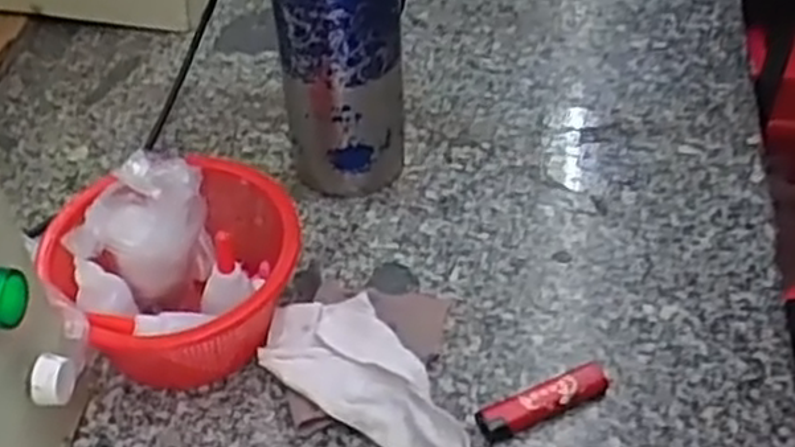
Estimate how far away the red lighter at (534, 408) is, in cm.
53.6
